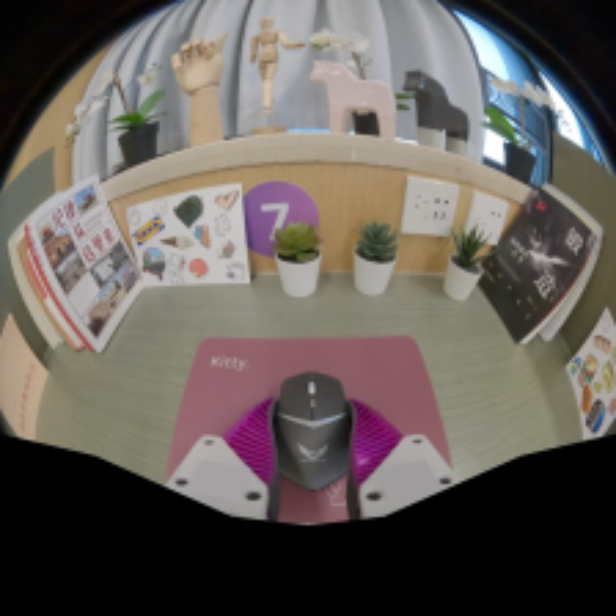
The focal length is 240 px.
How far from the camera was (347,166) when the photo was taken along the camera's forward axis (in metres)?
0.271

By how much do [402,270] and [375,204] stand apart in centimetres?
12.8

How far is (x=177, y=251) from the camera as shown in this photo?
0.334m

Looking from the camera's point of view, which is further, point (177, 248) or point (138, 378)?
point (177, 248)

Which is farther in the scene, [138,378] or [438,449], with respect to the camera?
[138,378]

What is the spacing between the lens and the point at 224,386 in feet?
0.758

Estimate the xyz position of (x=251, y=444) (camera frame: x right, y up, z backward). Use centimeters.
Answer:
(-2.6, -6.3, -9.5)

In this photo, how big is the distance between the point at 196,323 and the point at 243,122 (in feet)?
1.692

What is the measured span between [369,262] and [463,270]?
0.145 m

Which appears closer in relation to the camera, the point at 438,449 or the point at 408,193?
the point at 438,449

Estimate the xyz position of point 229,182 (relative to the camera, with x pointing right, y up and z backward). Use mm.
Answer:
(-107, 168, -283)

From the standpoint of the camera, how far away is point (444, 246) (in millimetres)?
343

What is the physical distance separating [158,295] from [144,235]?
0.106 metres

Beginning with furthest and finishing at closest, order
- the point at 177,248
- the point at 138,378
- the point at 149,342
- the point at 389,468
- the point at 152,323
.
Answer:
the point at 177,248, the point at 152,323, the point at 149,342, the point at 138,378, the point at 389,468

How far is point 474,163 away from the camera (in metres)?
0.241

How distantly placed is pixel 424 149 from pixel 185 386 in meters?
0.417

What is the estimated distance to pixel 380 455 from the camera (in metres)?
0.085

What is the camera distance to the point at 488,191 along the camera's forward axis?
0.268m

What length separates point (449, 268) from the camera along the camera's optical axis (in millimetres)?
317

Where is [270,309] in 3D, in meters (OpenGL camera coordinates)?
(-0.050, -0.003, -0.319)

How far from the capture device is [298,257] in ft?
1.006

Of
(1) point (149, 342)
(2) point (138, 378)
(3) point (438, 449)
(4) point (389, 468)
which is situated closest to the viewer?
(4) point (389, 468)

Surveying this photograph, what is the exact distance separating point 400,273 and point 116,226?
499 mm
